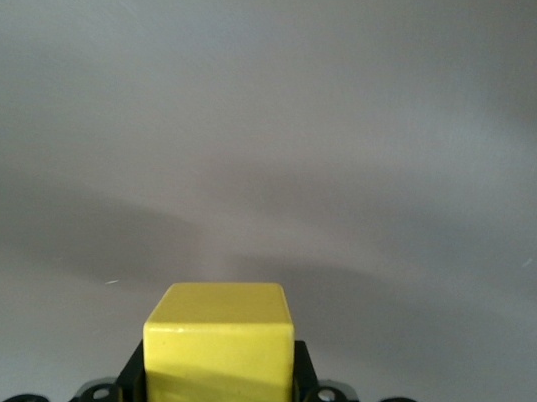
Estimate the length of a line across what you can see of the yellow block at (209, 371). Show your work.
Actual span ≈ 4.8 cm
Opposite edges: (146, 371), (292, 371)
Span in pixels = 292 - 146 = 146 px
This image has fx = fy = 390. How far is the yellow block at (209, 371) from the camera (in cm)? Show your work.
Depth = focal length * actual span / span in pixels = 390 * 4.8 / 146 = 12.8 cm
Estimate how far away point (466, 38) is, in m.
0.222
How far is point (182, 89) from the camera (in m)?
0.232
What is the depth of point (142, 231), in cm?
26.1
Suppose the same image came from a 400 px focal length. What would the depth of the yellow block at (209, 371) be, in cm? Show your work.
Depth = focal length * actual span / span in pixels = 400 * 4.8 / 146 = 13.2 cm
